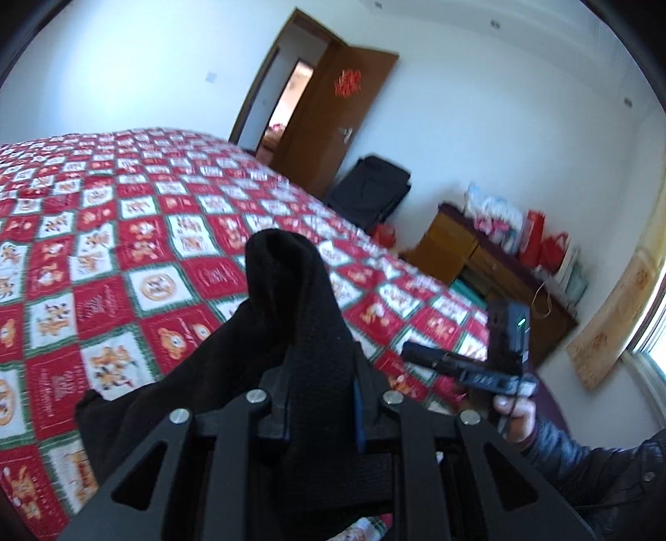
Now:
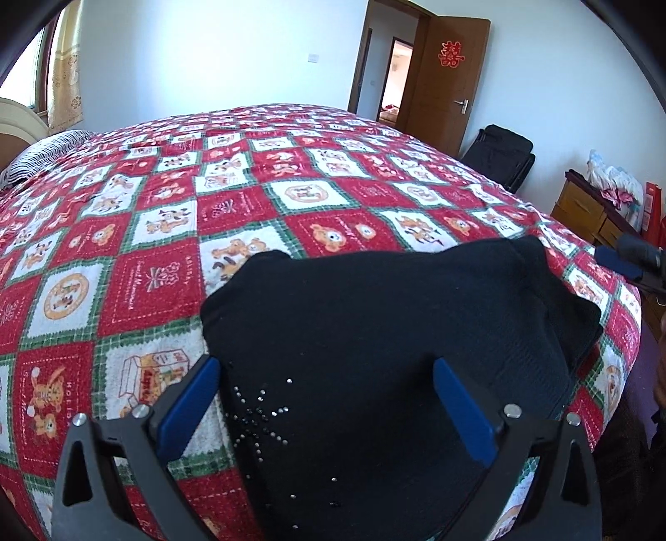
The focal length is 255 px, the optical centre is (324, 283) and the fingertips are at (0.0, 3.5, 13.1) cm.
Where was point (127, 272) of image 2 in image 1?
[37, 379]
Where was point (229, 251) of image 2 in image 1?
[103, 361]
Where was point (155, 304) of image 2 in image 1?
[65, 411]
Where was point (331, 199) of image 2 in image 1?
[178, 293]
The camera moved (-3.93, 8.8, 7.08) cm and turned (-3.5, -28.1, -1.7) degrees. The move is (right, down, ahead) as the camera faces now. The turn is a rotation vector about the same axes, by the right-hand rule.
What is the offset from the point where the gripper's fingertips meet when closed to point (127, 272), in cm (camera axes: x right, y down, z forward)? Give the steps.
In image 1: (37, 379)
Lens distortion: too large to triangulate
Estimated depth ≈ 16.6 cm
Right of the camera ≈ -16.5 cm
Down from the camera ≈ -1.0 cm
From the fingertips = (right, down, depth) − fingertips = (-16.5, -1.0, 16.6) − (0.0, 3.5, 13.1) = (-16.5, -4.5, 3.5) cm
Would the fingertips close on that exact spot? no
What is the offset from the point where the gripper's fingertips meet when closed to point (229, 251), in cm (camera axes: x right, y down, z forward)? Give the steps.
In image 1: (103, 361)
Lens distortion: too large to triangulate
Estimated depth ≈ 20.3 cm
Right of the camera ≈ -8.0 cm
Down from the camera ≈ -2.7 cm
From the fingertips = (right, down, depth) − fingertips = (-8.0, -2.7, 20.3) − (0.0, 3.5, 13.1) = (-8.0, -6.2, 7.2) cm
Would the fingertips close on that exact spot? no
